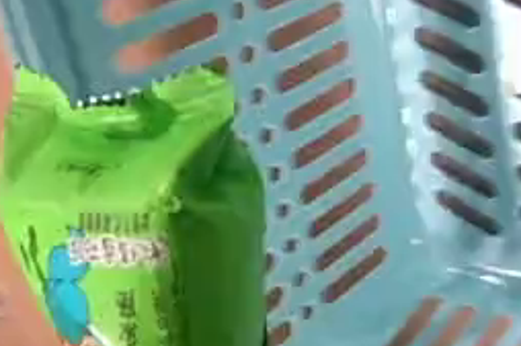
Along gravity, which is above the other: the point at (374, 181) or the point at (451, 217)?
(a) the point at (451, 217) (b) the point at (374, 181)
(b) the point at (374, 181)
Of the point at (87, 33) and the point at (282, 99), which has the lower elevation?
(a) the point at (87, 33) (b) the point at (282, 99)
(b) the point at (282, 99)
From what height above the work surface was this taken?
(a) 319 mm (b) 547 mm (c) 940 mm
(a) 319 mm
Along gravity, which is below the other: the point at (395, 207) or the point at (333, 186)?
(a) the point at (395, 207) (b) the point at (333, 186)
(a) the point at (395, 207)
